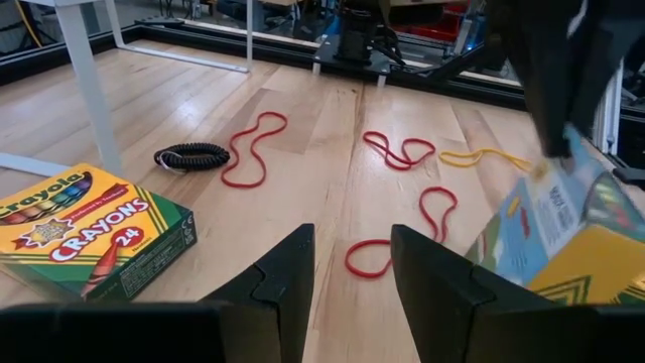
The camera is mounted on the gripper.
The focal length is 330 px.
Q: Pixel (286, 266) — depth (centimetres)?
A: It's about 7.5 centimetres away.
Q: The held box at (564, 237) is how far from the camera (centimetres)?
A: Estimated at 12.0 centimetres.
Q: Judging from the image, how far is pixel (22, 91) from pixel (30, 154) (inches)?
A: I get 5.7 inches.
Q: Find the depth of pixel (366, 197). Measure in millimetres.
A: Pixel (366, 197) sits about 284 millimetres away.
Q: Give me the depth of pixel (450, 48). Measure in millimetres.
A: Its depth is about 3504 millimetres.
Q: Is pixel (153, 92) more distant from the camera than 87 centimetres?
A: no
